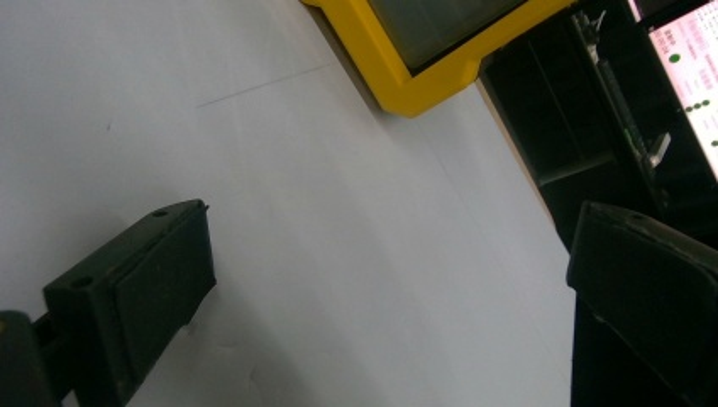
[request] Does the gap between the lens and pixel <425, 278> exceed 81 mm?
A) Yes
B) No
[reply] A) Yes
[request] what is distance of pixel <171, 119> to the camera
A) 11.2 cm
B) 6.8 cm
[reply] A) 11.2 cm
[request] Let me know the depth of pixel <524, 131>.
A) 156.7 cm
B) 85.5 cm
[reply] A) 156.7 cm
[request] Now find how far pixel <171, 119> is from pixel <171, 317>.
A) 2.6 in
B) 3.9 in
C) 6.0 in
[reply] A) 2.6 in
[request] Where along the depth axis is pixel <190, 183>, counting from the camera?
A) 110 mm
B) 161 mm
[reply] A) 110 mm
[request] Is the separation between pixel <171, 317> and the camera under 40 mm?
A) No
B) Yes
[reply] A) No
